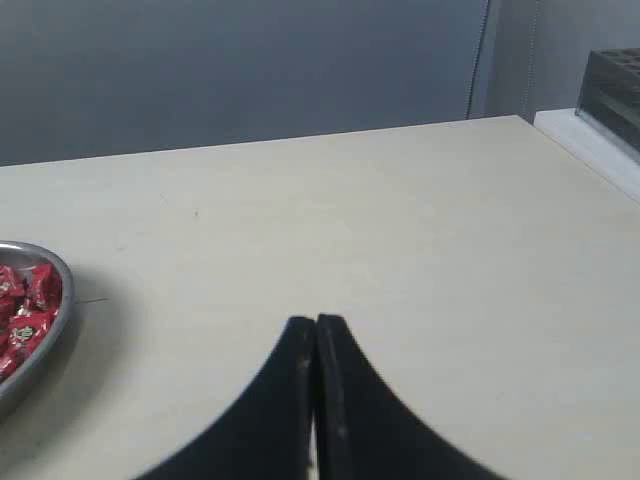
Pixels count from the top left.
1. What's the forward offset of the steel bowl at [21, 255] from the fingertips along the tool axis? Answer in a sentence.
In the gripper's forward direction, the gap from the tips to the steel bowl at [21, 255] measures 285 millimeters.
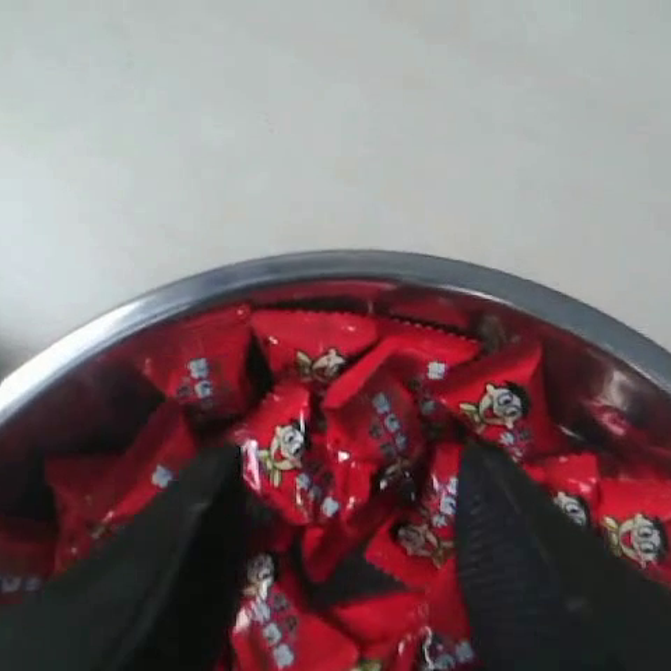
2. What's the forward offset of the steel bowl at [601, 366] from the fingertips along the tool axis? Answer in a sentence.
In the gripper's forward direction, the gap from the tips to the steel bowl at [601, 366] measures 44 millimeters.
